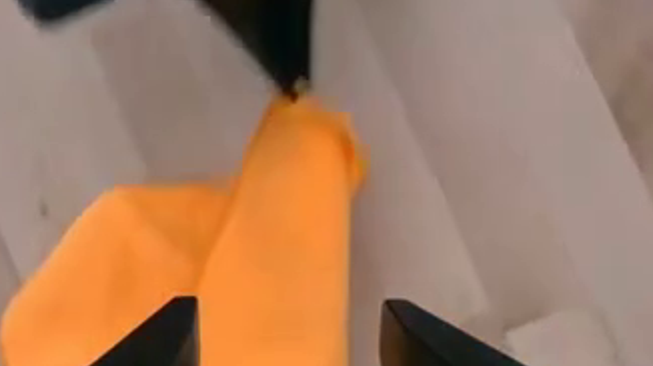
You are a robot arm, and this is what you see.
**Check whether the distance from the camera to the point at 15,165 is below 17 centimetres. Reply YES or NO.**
NO.

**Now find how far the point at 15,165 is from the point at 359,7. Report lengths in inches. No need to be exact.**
My estimate is 8 inches.

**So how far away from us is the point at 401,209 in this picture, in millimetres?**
Close to 353 millimetres.

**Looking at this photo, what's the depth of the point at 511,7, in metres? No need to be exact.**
Roughly 0.36 metres from the viewpoint.

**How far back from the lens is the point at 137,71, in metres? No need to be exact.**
Close to 0.36 metres.

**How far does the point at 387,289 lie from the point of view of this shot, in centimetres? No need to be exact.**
Roughly 35 centimetres from the viewpoint.

